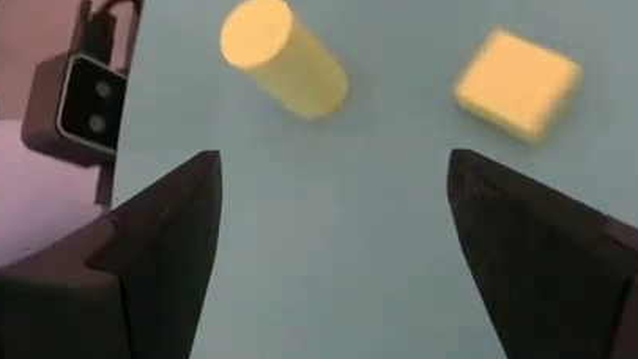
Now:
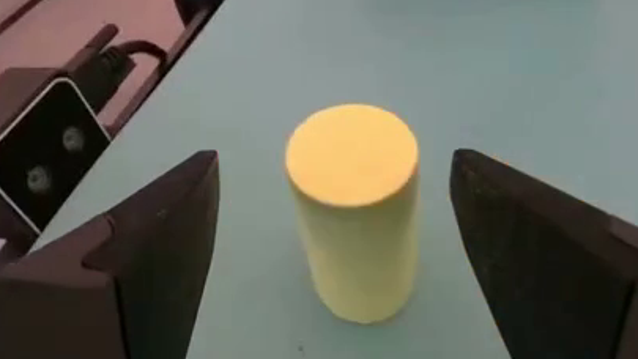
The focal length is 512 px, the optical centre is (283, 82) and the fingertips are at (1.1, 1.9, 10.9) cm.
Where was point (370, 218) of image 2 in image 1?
[286, 60]
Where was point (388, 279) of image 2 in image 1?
[325, 84]
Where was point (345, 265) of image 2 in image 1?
[293, 88]
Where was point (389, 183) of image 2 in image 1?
[284, 38]
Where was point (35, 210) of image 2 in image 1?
[106, 140]
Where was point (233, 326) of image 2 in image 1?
[250, 150]
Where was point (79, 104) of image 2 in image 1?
[95, 66]
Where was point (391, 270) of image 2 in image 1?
[323, 78]
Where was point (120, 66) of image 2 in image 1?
[107, 24]
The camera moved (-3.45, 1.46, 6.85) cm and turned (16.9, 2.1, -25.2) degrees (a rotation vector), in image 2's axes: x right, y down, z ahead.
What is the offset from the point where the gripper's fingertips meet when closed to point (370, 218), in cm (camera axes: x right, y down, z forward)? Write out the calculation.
Match in image 1: (286, 60)
Lens distortion: small
With the camera's turn undone = (286, 60) rotated by (-16.9, -2.1, 25.2) degrees = (243, 208)
Shift in x = 243 - 370 = -127 px
Pixels from centre = 243 - 283 = -40 px
Depth = (focal length * move right - pixels from centre * move ahead) / shift = (512 * (-3.45) - (-40) * 6.85) / (-127) = (-1766.4 - (-274)) / (-127) = -1492.4 / (-127) = 11.8 cm
Right of the camera = (x - centre x) * depth / focal length = (370 - 283) * 11.8 / 512 = 2.0 cm
Down from the camera = (y - centre y) * depth / focal length = (218 - 82) * 11.8 / 512 = 3.1 cm
Offset = (right, down, depth) - fingertips = (2.0, 3.1, 11.8) - (1.1, 1.9, 10.9) = (0.9, 1.2, 0.9) cm
Would the fingertips close on that exact spot? maybe
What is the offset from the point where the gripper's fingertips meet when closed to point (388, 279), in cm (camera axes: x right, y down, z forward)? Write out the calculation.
Match in image 1: (325, 84)
Lens distortion: small
With the camera's turn undone = (325, 84) rotated by (-16.9, -2.1, 25.2) degrees = (269, 249)
Shift in x = 269 - 388 = -119 px
Pixels from centre = 269 - 283 = -14 px
Depth = (focal length * move right - pixels from centre * move ahead) / shift = (512 * (-3.45) - (-14) * 6.85) / (-119) = (-1766.4 - (-95.9)) / (-119) = -1670.5 / (-119) = 14.0 cm
Right of the camera = (x - centre x) * depth / focal length = (388 - 283) * 14.0 / 512 = 2.9 cm
Down from the camera = (y - centre y) * depth / focal length = (279 - 82) * 14.0 / 512 = 5.4 cm
Offset = (right, down, depth) - fingertips = (2.9, 5.4, 14.0) - (1.1, 1.9, 10.9) = (1.8, 3.5, 3.1) cm
Would the fingertips close on that exact spot? no
